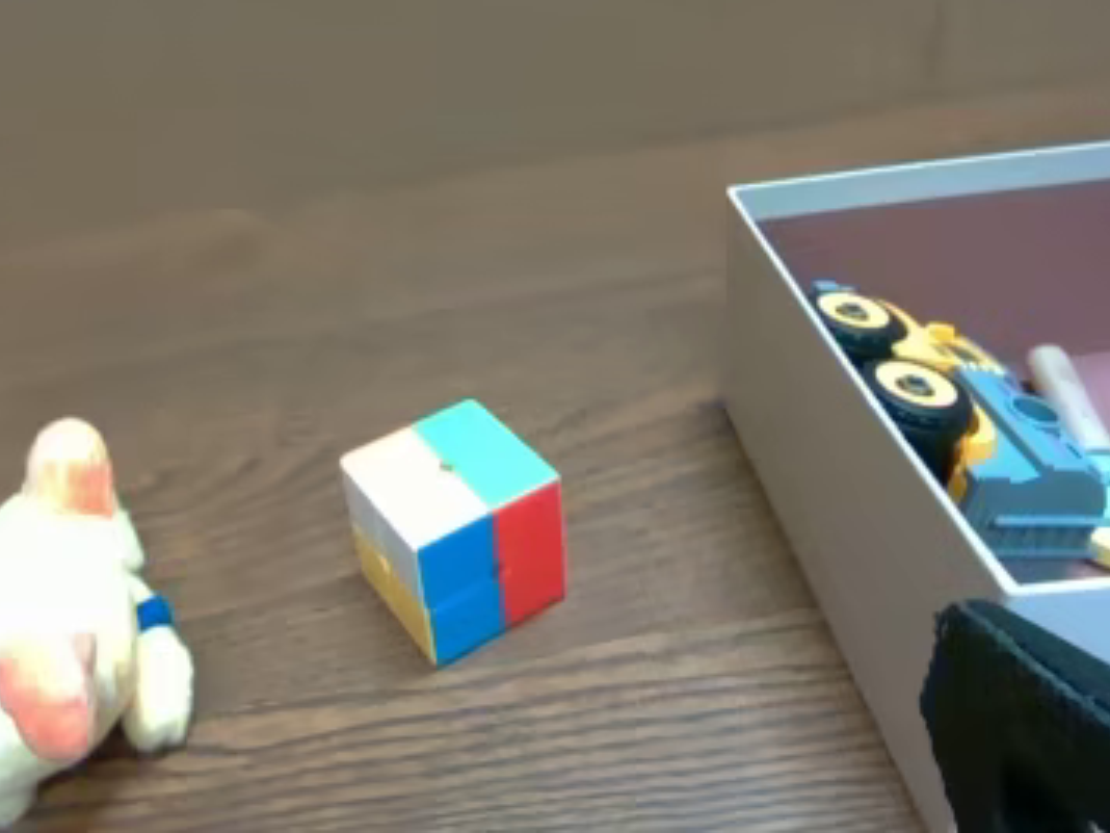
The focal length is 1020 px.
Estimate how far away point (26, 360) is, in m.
0.48
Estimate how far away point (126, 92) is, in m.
0.57
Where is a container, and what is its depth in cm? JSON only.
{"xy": [843, 444], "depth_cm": 26.4}
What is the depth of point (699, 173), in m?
0.57
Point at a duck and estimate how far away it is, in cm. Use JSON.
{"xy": [48, 628], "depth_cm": 23.8}
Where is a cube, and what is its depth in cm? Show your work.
Pixel: (459, 528)
Edge pixels: (412, 425), (512, 626)
Size in pixels = sqrt((512 - 412)^2 + (626 - 425)^2) = 225 px
Actual size: about 6.7 cm
Distance from the camera = focal length * actual size / size in pixels = 1020 * 6.7 / 225 = 30.4 cm
